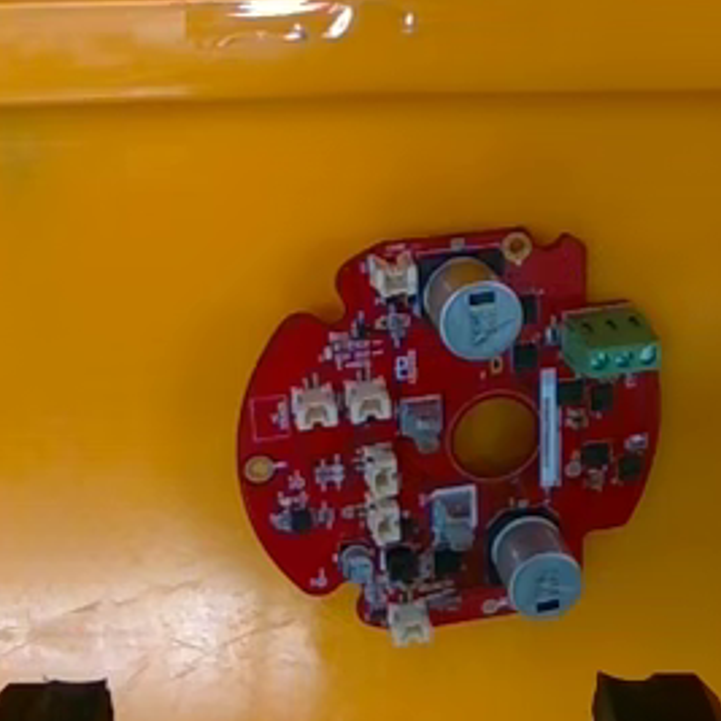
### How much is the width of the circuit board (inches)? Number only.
3.6

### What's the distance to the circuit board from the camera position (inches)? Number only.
8.6

